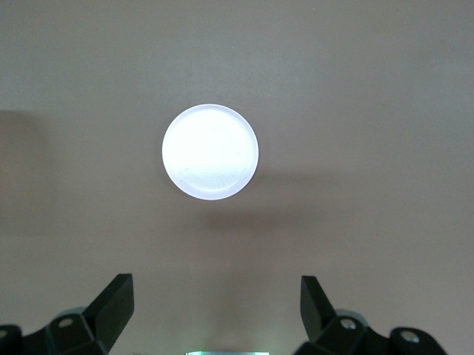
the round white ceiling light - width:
18.4 centimetres.
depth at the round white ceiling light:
56.0 centimetres.
